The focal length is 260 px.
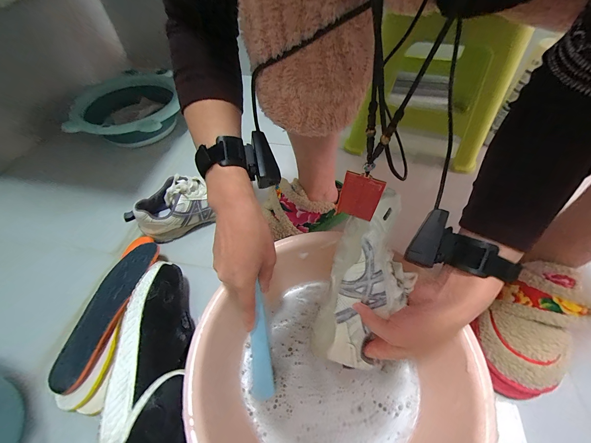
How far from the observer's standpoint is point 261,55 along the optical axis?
0.261 metres

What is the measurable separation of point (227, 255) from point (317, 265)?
0.178 metres

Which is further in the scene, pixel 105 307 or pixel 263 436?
pixel 105 307

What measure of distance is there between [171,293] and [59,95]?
2.350 feet

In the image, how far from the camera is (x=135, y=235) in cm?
56.1

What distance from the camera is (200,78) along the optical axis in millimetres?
307

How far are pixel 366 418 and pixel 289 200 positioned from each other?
1.117 ft

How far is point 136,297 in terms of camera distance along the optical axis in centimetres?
36.2

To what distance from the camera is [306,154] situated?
1.302 ft

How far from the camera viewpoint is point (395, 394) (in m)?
0.355

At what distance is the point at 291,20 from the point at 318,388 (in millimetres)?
438

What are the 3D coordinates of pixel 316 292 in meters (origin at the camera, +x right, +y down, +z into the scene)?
(0.037, 0.122, 0.440)

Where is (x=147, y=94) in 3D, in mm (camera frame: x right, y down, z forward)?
(-475, -407, 820)

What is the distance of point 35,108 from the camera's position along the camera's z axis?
63.0 cm

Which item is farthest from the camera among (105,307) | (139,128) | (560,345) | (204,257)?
(139,128)

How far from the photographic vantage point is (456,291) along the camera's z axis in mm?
264

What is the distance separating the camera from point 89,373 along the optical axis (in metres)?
0.381

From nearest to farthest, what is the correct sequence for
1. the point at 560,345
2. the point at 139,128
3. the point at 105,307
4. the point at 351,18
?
1. the point at 351,18
2. the point at 560,345
3. the point at 105,307
4. the point at 139,128

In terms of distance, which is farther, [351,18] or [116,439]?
[116,439]

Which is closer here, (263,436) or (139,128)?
(263,436)

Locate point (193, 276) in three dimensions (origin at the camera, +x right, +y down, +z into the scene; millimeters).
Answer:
(-214, 115, 534)

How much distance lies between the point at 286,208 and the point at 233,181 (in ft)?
0.605

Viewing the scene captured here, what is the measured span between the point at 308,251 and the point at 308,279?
0.207ft
